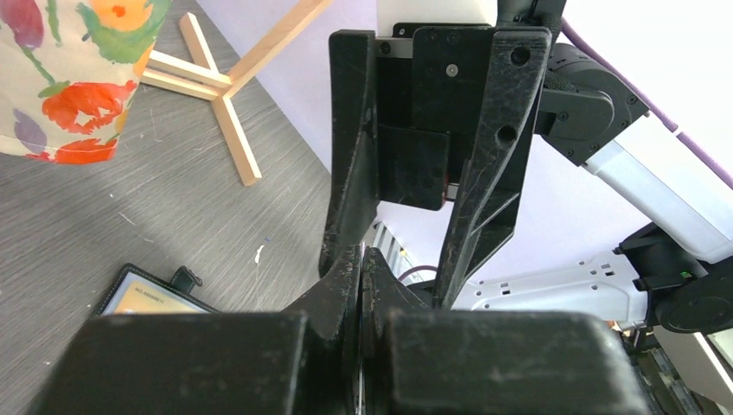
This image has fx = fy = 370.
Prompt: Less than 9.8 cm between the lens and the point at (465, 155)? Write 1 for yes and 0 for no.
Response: 0

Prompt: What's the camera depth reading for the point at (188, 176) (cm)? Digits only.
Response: 41.6

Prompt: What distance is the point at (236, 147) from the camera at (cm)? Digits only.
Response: 48.8

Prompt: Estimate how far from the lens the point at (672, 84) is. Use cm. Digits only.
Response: 49.8

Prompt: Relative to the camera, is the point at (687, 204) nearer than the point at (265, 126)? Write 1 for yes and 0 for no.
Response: 1

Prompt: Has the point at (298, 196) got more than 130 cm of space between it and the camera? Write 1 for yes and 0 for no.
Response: 0

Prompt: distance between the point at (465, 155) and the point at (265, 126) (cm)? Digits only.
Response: 45.9

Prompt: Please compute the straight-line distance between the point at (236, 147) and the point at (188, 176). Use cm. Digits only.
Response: 8.9

